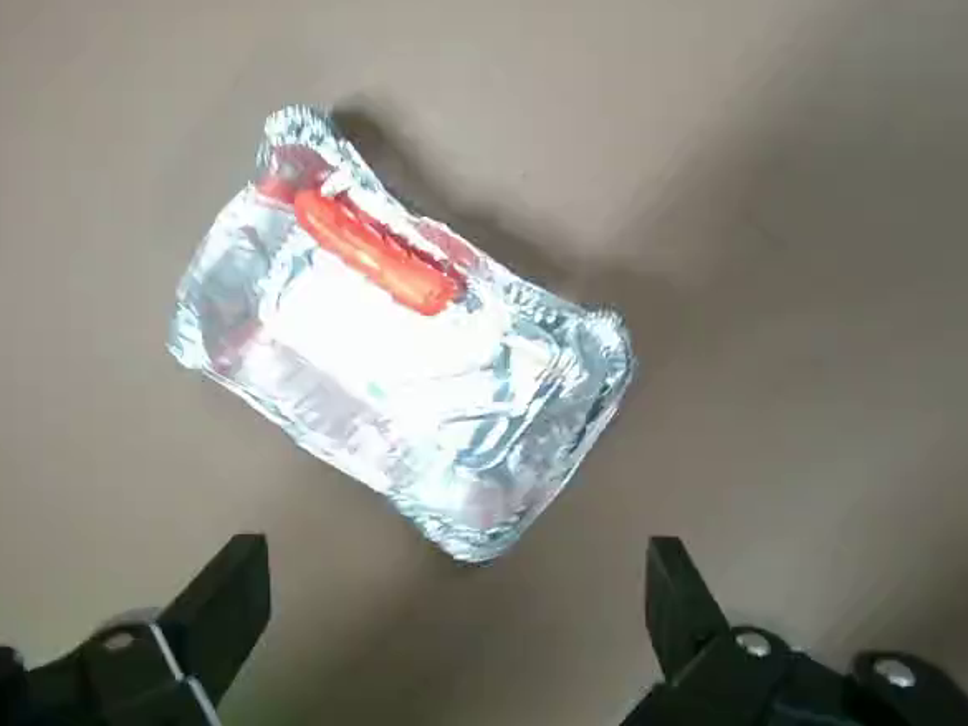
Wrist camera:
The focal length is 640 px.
For the tool tip to get to the sausage at [378, 250], move it 2.2 inches left, 2.9 inches up and 7.5 inches forward.
The off-center distance of the foil pan at [535, 414] from the gripper centerline is 1.0 inches right.
The along-axis distance from the fingertips to the foil pan at [535, 414] works out to 7.6 inches.
